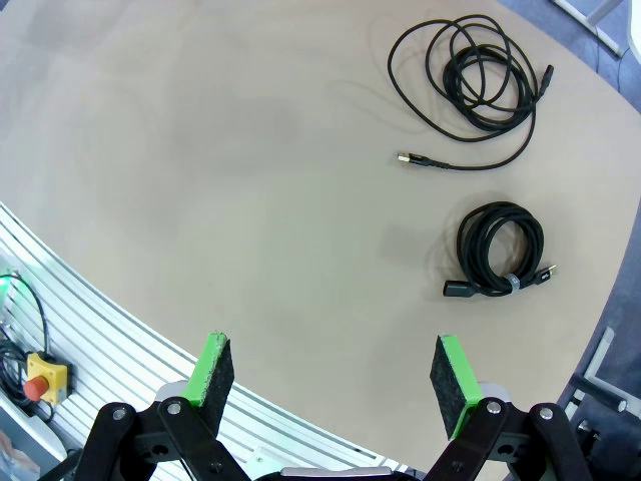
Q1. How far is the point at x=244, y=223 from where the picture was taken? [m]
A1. 0.386

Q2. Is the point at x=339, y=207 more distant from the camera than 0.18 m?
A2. yes

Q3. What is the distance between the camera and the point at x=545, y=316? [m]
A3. 0.376

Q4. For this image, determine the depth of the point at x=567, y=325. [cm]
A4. 37.4

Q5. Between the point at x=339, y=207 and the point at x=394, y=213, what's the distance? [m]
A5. 0.059

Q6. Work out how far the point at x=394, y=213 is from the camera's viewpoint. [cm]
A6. 38.2

